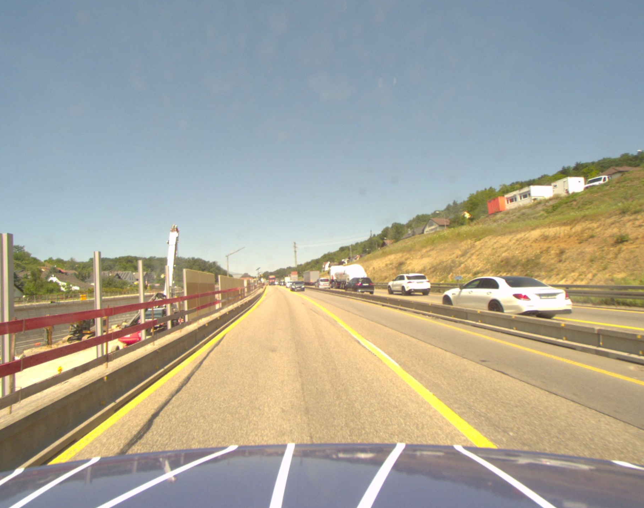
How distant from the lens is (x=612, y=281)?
1943 cm

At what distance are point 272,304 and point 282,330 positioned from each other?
11.6 meters

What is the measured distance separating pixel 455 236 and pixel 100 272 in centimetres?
4671

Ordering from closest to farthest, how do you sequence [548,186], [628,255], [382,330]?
[382,330], [628,255], [548,186]

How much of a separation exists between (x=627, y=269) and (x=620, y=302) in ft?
21.3

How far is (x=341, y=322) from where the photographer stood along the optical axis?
12034 millimetres

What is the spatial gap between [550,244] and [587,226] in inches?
101

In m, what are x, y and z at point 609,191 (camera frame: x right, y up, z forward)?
(32.55, 6.82, 41.51)

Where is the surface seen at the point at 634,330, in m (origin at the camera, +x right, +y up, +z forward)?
(8.61, -2.18, 9.81)

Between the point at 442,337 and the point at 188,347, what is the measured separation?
652cm

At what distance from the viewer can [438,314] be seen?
39.1ft

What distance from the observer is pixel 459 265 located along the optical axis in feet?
122

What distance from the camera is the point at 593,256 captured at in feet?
74.8

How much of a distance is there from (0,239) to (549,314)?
15677mm

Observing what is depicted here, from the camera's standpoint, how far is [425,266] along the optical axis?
45913 millimetres

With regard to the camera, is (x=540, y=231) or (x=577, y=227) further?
(x=540, y=231)

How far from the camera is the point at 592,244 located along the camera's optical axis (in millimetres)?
24385

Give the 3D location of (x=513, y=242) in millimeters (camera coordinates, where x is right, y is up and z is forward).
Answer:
(18421, 980, 34149)

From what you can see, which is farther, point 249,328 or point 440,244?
point 440,244

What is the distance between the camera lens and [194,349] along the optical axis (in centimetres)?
707

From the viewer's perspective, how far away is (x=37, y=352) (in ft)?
80.2

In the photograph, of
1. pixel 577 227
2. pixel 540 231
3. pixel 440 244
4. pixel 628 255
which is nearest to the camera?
pixel 628 255

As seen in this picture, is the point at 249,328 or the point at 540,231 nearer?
the point at 249,328
